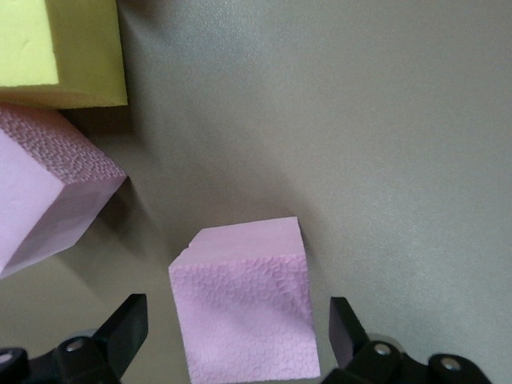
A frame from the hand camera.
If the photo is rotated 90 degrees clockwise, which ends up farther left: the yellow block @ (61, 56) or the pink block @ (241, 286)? the pink block
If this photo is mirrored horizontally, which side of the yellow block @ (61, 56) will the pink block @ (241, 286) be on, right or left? left
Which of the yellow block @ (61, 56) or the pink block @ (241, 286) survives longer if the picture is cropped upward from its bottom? the yellow block
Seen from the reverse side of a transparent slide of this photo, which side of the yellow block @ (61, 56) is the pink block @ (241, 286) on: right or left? left
